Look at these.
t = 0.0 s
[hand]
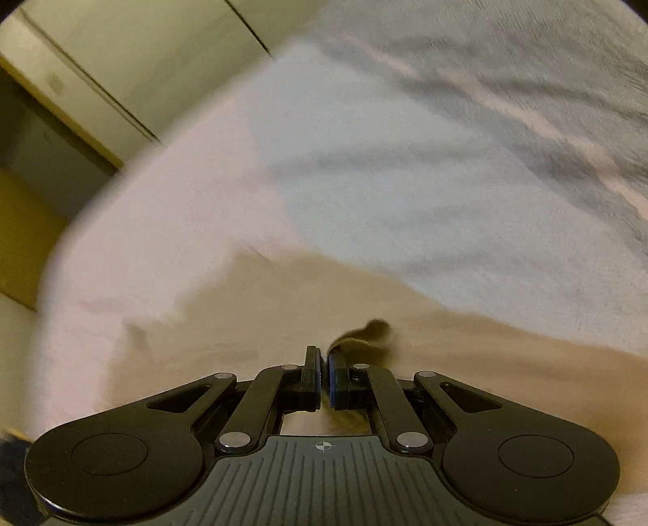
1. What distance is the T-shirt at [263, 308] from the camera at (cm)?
27 centimetres
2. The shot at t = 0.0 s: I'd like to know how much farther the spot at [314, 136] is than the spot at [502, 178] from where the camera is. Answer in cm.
14 centimetres
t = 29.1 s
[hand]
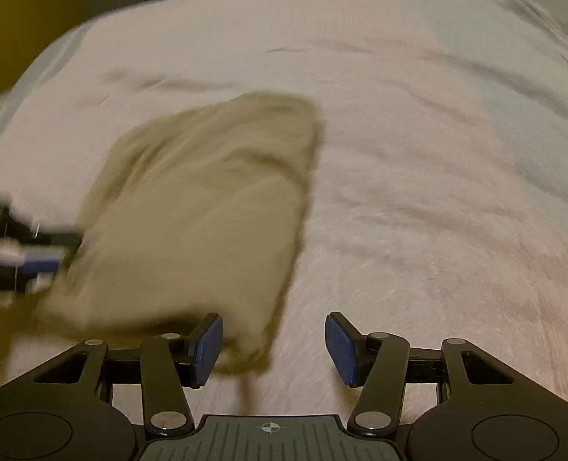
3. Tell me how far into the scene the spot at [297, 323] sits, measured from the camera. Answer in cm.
20 centimetres
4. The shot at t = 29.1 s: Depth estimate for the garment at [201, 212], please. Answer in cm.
27 centimetres
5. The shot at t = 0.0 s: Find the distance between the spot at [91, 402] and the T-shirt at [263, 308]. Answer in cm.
39 centimetres
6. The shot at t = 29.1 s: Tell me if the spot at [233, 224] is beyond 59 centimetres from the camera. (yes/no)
no
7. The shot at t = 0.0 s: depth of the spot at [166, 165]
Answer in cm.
58 centimetres
